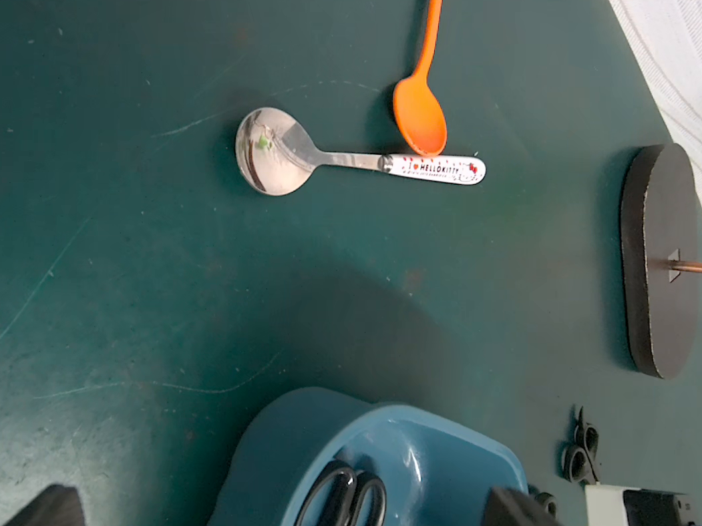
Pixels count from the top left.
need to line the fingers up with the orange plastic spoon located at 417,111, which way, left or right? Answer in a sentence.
The answer is right.
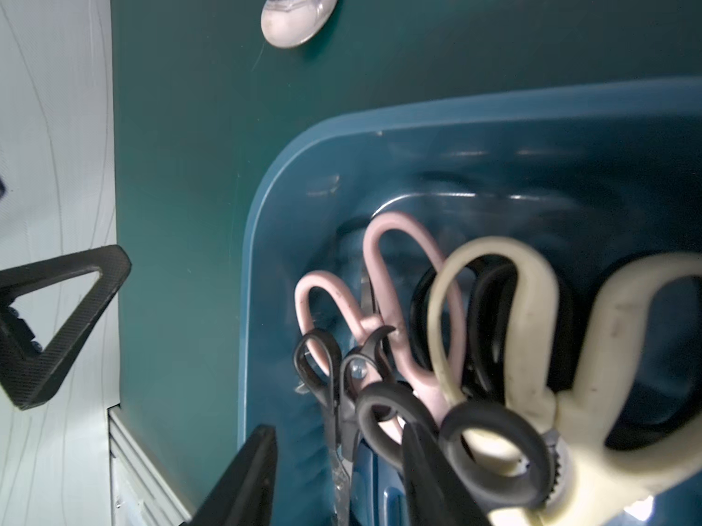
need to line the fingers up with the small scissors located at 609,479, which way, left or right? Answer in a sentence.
The answer is right.
